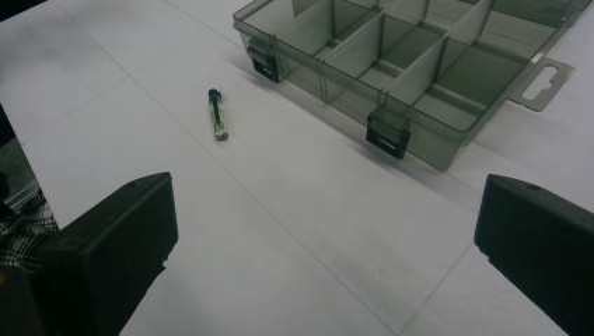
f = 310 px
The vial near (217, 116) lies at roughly twenty-three centimetres from the camera.
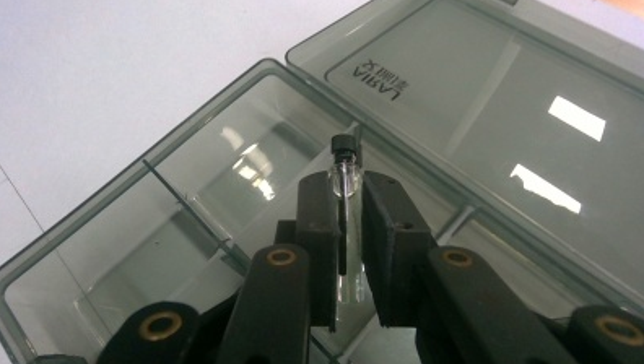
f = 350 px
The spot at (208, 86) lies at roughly nineteen centimetres from the camera.
